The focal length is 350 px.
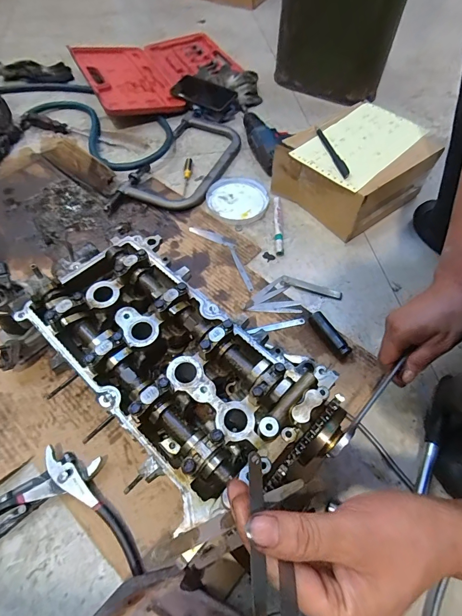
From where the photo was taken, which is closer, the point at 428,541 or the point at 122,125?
the point at 428,541

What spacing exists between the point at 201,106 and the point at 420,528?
0.908 m

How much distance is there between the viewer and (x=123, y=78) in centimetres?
91.0

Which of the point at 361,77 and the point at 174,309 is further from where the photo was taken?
the point at 361,77

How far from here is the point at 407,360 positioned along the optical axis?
0.401 m

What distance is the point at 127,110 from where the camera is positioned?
799 mm

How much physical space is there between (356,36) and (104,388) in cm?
92.2

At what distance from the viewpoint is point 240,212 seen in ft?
2.244

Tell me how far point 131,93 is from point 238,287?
616mm

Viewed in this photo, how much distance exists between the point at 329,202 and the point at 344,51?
458 millimetres

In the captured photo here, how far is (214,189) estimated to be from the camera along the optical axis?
0.716 metres

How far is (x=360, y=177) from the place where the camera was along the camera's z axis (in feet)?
1.869

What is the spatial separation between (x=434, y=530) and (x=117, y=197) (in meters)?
0.695

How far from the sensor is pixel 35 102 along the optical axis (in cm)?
86.6

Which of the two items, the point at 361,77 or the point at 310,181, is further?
the point at 361,77

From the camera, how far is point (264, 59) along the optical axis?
1034 mm

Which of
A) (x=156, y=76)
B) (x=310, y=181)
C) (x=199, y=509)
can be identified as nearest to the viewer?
(x=199, y=509)

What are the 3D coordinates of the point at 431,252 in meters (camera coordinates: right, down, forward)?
(0.368, -0.101, 0.638)

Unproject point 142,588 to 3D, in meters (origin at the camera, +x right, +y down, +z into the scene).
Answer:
(-0.076, 0.241, 0.300)

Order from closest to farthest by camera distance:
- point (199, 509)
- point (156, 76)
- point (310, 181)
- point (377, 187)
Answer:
1. point (199, 509)
2. point (377, 187)
3. point (310, 181)
4. point (156, 76)

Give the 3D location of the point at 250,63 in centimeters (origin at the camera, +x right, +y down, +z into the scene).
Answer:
(5.7, -71.1, 101.5)

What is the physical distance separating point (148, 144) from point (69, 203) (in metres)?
0.243

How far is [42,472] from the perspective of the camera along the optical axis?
0.452m
